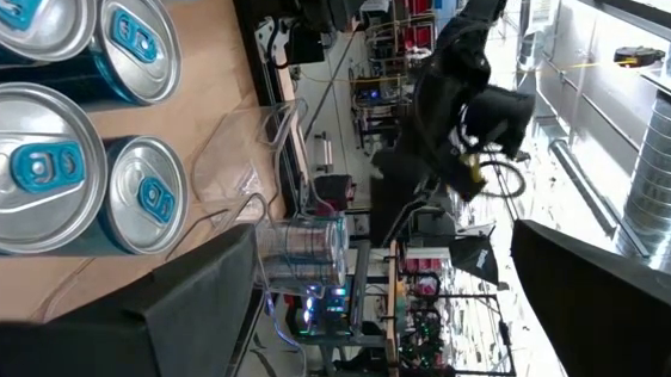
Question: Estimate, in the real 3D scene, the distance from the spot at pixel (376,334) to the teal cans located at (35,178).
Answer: 3.239m

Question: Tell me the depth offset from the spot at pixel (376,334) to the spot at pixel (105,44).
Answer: -2.964m

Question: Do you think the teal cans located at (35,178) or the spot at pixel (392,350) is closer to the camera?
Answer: the teal cans located at (35,178)

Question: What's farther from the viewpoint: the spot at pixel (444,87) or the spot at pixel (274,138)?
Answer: the spot at pixel (274,138)

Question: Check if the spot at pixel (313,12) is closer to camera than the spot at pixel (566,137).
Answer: yes

